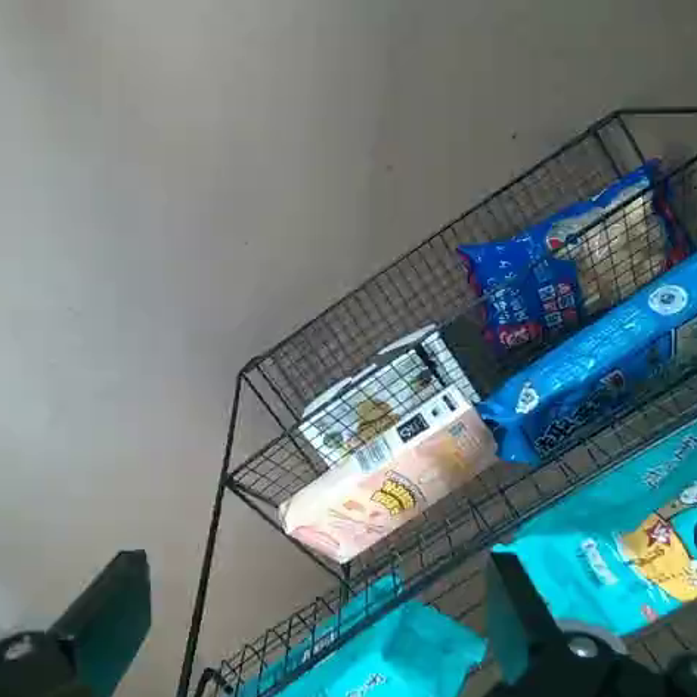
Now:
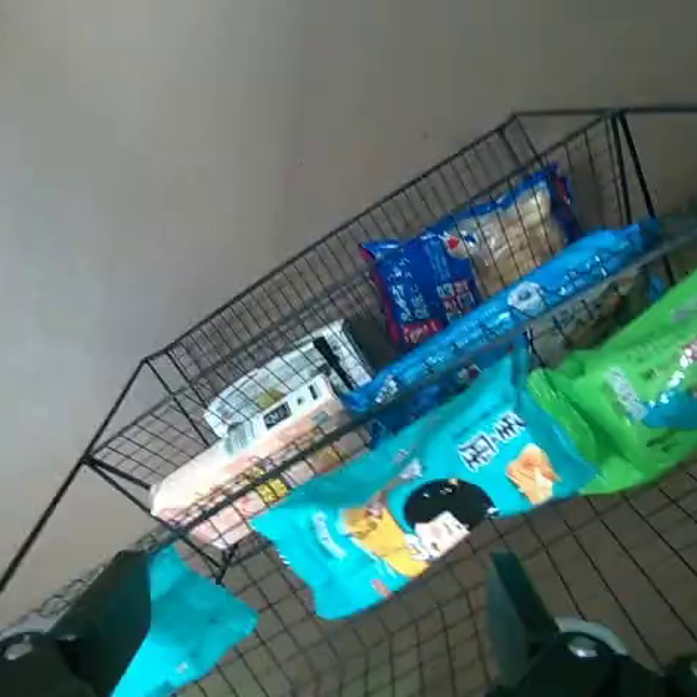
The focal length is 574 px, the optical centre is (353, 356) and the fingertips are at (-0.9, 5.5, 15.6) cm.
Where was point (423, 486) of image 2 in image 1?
out of view
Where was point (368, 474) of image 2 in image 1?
[617, 497]
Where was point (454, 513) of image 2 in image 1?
out of view
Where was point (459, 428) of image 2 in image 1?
out of view
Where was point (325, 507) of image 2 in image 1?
[593, 533]
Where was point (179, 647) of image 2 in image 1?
[424, 681]
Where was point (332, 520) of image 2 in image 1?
[609, 547]
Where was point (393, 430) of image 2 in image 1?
[536, 440]
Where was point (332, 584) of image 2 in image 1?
[594, 609]
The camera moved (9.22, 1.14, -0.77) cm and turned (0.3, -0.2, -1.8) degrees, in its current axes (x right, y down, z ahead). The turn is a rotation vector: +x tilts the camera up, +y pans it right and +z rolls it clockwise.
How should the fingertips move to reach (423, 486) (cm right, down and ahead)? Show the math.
Match in image 1: out of view, so can't triangulate
Estimated depth: about 19.0 cm
Right of the camera = (x - centre x) * depth / focal length = (423 - 353) * 19.0 / 574 = 2.3 cm
Down from the camera = (y - centre y) * depth / focal length = (486 - 356) * 19.0 / 574 = 4.3 cm
From the fingertips = (right, down, depth) - fingertips = (2.3, 4.3, 19.0) - (-0.9, 5.5, 15.6) = (3.2, -1.2, 3.4) cm
Between the fingers? no
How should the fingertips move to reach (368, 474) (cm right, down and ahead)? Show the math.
Match in image 1: (617, 497)
Lens distortion: small
With the camera's turn undone = (617, 497) rotated by (-0.3, 0.2, 1.8) degrees = (615, 509)
Parallax in x = 615 - 368 = 247 px
Pixels from centre = 615 - 353 = 262 px
Depth = (focal length * move right - pixels from centre * move ahead) / parallax = (574 * 9.22 - 262 * (-0.77)) / 247 = (5292.28 - (-201.74)) / 247 = 5494.02 / 247 = 22.2 cm
Right of the camera = (x - centre x) * depth / focal length = (368 - 353) * 22.2 / 574 = 0.6 cm
Down from the camera = (y - centre y) * depth / focal length = (474 - 356) * 22.2 / 574 = 4.6 cm
From the fingertips = (right, down, depth) - fingertips = (0.6, 4.6, 22.2) - (-0.9, 5.5, 15.6) = (1.5, -0.9, 6.6) cm
Between the fingers? no
